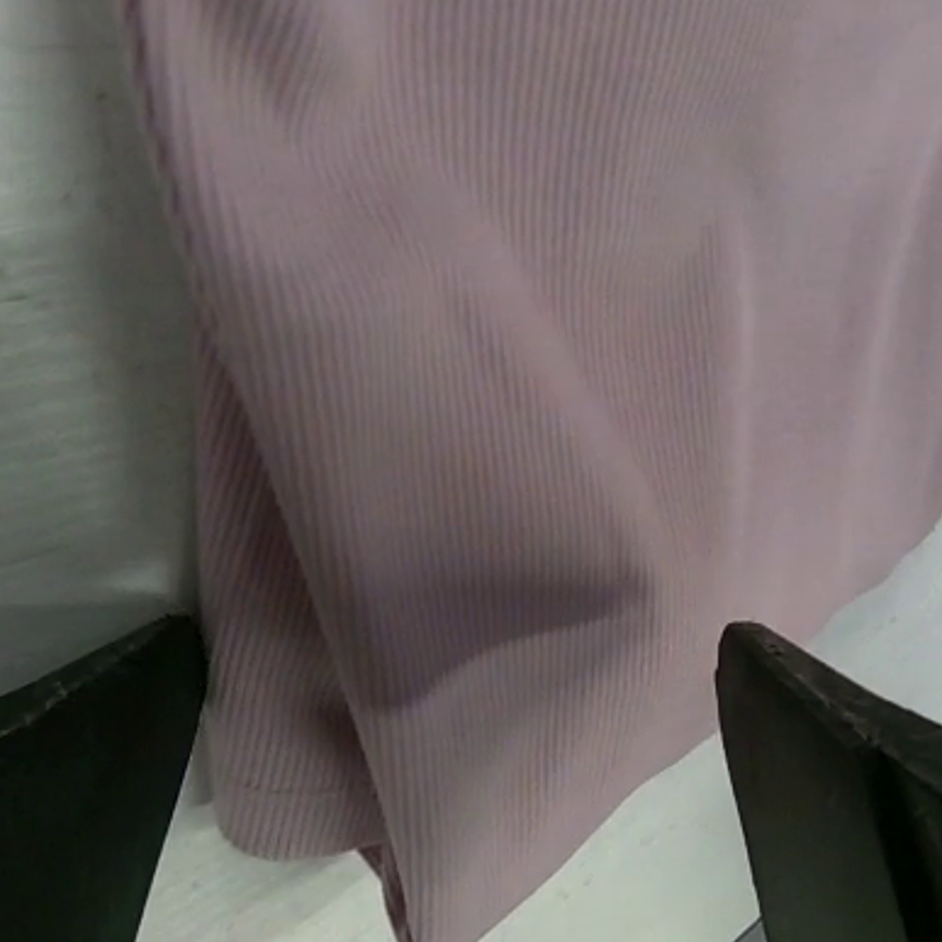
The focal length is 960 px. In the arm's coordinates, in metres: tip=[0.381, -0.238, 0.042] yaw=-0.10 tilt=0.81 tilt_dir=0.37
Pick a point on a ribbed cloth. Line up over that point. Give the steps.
Ribbed cloth: at (592, 244)
Spot straight below the gripper: (451, 642)
Gap right in the picture ≈ 0.036 m
Gap up in the picture ≈ 0.055 m
Picture right, in the arm's axes = (cos(yaw), sin(yaw)) = (cos(-0.10), sin(-0.10)) = (0.995, -0.100)
Picture up, in the arm's axes = (-sin(yaw), cos(yaw)) = (0.100, 0.995)
Move = gap right × picture right + gap up × picture up = 0.036 × (0.995, -0.100) + 0.055 × (0.100, 0.995) = (0.041, 0.051) m
Goal = tip + move = (0.381, -0.238) + (0.041, 0.051) = (0.422, -0.187) m
Length of the move = √(0.041² + 0.051²) = 0.065 m
Lined up before the move (within 0.02 m)? 0.065 ≥ 0.02, so no
